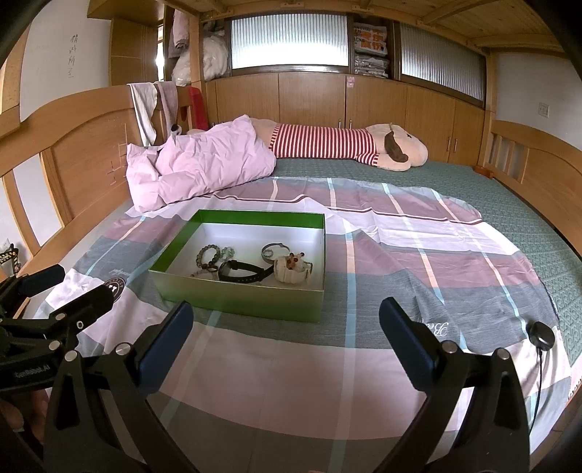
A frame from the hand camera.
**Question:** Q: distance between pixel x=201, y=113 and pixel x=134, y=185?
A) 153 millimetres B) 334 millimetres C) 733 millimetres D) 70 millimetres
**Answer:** C

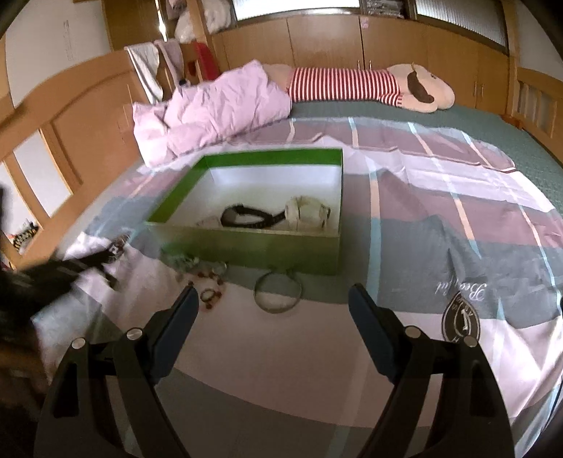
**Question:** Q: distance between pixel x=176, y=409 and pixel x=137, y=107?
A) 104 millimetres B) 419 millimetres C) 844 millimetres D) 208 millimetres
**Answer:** C

